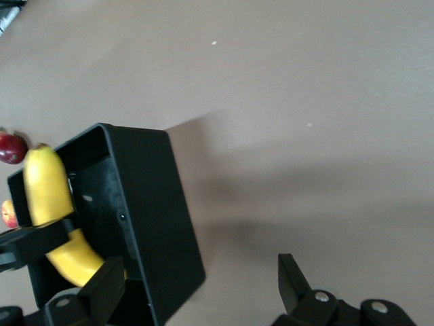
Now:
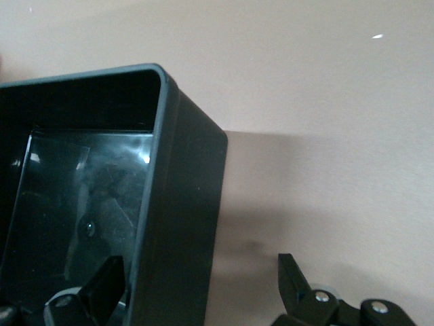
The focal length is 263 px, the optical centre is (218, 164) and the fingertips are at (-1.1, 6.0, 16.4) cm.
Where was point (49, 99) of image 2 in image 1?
[66, 155]
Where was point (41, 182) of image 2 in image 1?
[87, 202]
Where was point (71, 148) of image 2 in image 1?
[93, 175]
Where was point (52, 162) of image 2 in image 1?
[87, 188]
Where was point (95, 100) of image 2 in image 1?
[88, 146]
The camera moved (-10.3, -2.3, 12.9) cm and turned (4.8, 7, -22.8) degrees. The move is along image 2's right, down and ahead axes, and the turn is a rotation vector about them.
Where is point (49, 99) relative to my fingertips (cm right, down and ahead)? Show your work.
Same point in image 1: (66, 155)
Lens distortion: small, but the point shifts too little to triangulate reliably
Depth ~ 20.7 cm
Right of the camera = (x - centre x) * depth / focal length = (49 - 218) * 20.7 / 263 = -13.3 cm
Down from the camera = (y - centre y) * depth / focal length = (99 - 164) * 20.7 / 263 = -5.1 cm
Offset = (right, down, depth) - fingertips = (-13.3, -5.1, 20.7) - (-1.1, 6.0, 16.4) = (-12.2, -11.1, 4.3) cm
Is that point where the fingertips would close? no
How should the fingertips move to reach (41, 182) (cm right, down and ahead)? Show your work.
Same point in image 1: (87, 202)
Lens distortion: small
With the camera's turn undone = (87, 202) rotated by (-4.8, -7, 22.8) degrees = (34, 163)
Shift in y = 163 - 182 = -19 px
Pixels from centre = 163 - 164 = -1 px
Depth = (focal length * move down - pixels from centre * move ahead) / shift = (263 * (-2.3) - (-1) * 12.9) / (-19) = (-604.9 - (-12.9)) / (-19) = -592 / (-19) = 31.2 cm
Right of the camera ~ -21.2 cm
Down from the camera ~ 2.2 cm
Offset = (right, down, depth) - fingertips = (-21.2, 2.2, 31.2) - (-1.1, 6.0, 16.4) = (-20.1, -3.8, 14.8) cm
Is that point where the fingertips would close? no
